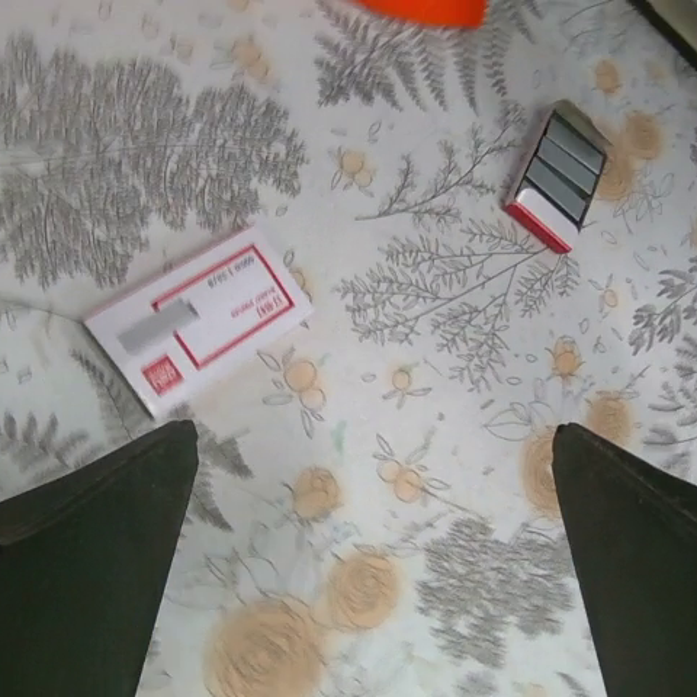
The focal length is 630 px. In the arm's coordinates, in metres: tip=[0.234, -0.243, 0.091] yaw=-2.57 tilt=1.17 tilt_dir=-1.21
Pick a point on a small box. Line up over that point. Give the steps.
Small box: at (188, 327)
Going straight down, the gripper lands at: (270, 459)
Gap right in the image ≈ -0.034 m
Gap up in the image ≈ 0.042 m
Image right, in the arm's axes = (cos(yaw), sin(yaw)) = (cos(-2.57), sin(-2.57)) = (-0.841, -0.541)
Image up, in the arm's axes = (-sin(yaw), cos(yaw)) = (0.541, -0.841)
Move = gap right × image right + gap up × image up = -0.034 × (-0.841, -0.541) + 0.042 × (0.541, -0.841) = (0.051, -0.017) m
New position = tip + move = (0.234, -0.243) + (0.051, -0.017) = (0.285, -0.260) m
Length of the move = √(0.051² + (-0.017)²) = 0.054 m
Lined up before the move (within 0.02 m)? 0.054 ≥ 0.02, so no
